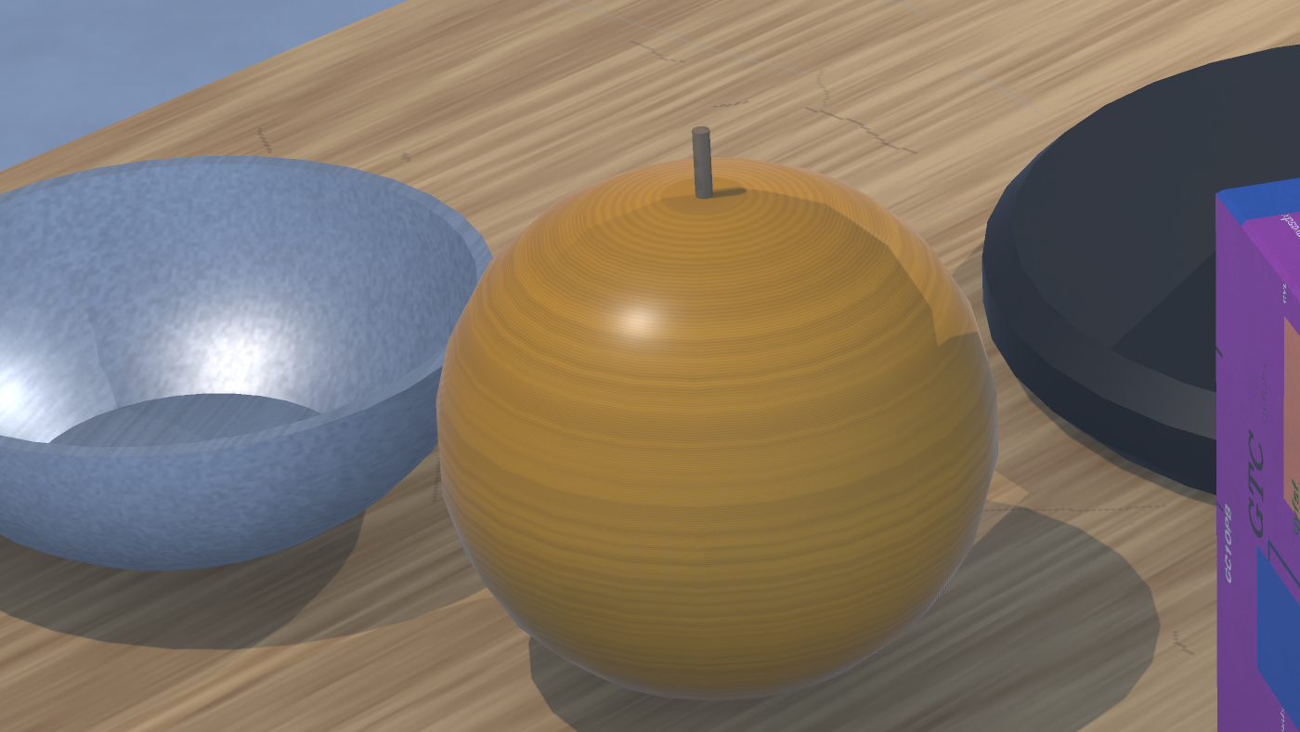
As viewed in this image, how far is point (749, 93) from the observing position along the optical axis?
0.96m

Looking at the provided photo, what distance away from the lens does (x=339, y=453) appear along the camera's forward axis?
0.79 m

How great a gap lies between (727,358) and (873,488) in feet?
0.09

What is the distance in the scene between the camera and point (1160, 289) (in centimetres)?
84.1

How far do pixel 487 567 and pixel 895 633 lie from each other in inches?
2.32

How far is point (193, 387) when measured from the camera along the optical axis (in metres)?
0.86

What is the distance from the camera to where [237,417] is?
0.85m

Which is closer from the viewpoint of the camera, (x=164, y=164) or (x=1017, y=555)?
(x=1017, y=555)

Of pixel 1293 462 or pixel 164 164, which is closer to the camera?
pixel 1293 462

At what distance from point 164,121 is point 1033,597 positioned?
0.764 feet

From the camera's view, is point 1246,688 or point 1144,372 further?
point 1144,372

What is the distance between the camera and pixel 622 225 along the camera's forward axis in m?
0.75

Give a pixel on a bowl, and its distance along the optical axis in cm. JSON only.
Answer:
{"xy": [217, 352], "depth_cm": 86.0}

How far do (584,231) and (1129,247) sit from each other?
0.14 m

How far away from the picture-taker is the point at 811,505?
0.73 m

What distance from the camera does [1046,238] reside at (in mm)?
859

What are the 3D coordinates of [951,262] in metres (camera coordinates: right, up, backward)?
(0.051, 0.017, -0.893)

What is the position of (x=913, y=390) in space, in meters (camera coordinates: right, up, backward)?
(0.037, -0.003, -0.739)
